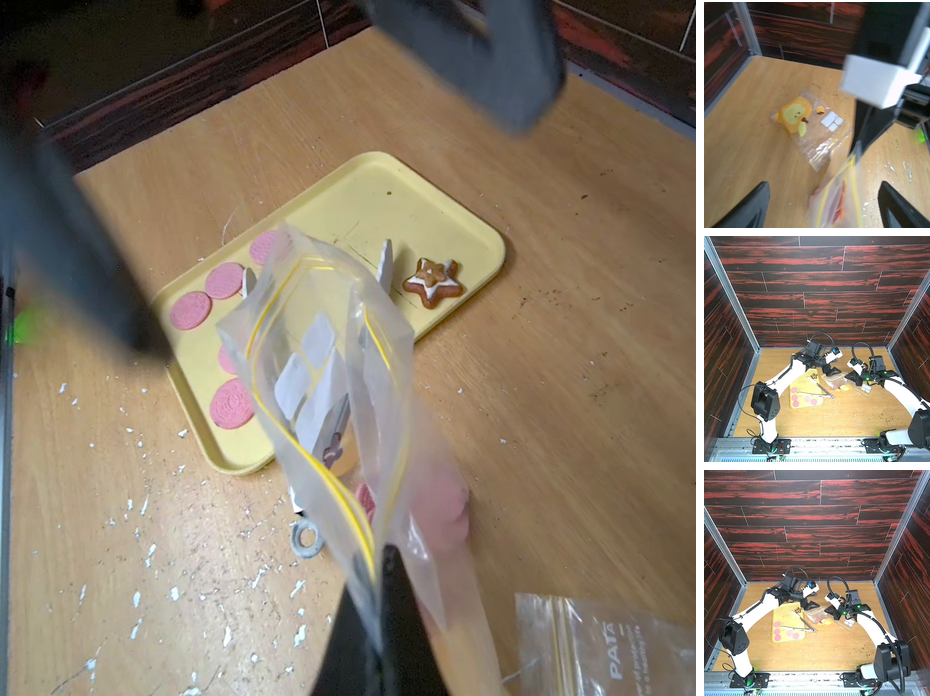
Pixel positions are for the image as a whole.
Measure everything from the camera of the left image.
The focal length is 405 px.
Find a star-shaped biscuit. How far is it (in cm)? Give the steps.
Position in the image: (432, 280)
Endpoints: (408, 292), (456, 269)
Span in pixels = √((456 - 408)² + (292 - 269)²) = 53 px
True span ≈ 4.8 cm
Depth = focal length · true span / span in pixels = 405 · 4.8 / 53 = 36.7 cm
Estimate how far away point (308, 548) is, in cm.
25.8
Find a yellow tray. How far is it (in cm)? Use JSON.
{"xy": [375, 193], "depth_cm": 44.2}
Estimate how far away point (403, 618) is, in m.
0.073
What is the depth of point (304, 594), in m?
0.266
